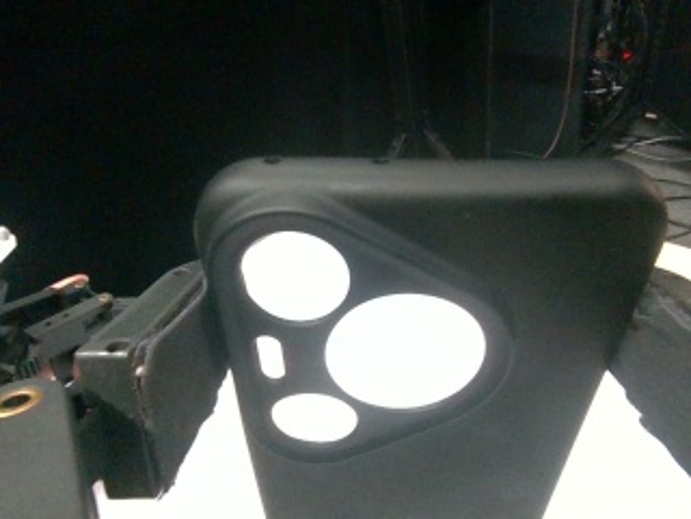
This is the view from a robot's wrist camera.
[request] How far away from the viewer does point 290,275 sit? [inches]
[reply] about 3 in
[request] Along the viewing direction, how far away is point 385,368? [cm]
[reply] about 8 cm
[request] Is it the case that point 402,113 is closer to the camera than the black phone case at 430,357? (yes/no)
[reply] no
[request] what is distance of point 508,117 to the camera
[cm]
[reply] about 150 cm
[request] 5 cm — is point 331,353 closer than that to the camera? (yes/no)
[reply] no
